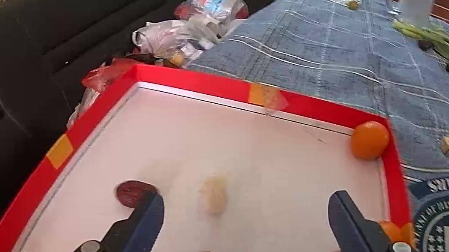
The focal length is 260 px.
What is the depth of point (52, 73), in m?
0.624
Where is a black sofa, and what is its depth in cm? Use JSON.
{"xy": [34, 38], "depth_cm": 56.1}
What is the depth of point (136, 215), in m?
0.088
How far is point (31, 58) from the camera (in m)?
0.559
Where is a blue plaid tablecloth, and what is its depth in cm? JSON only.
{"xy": [334, 59], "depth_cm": 34.2}
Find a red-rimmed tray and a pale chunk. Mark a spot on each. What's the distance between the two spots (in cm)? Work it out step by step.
Red-rimmed tray: at (180, 83), depth ≈ 25.4 cm
Pale chunk: at (214, 194), depth ≈ 15.9 cm
Difference across the image ≈ 9.6 cm
Depth difference = 25.4 - 15.9 = 9.5 cm
Straight-line distance = sqrt(difference across the image^2 + depth difference^2) = sqrt(9.6^2 + 9.5^2) = 13.5 cm
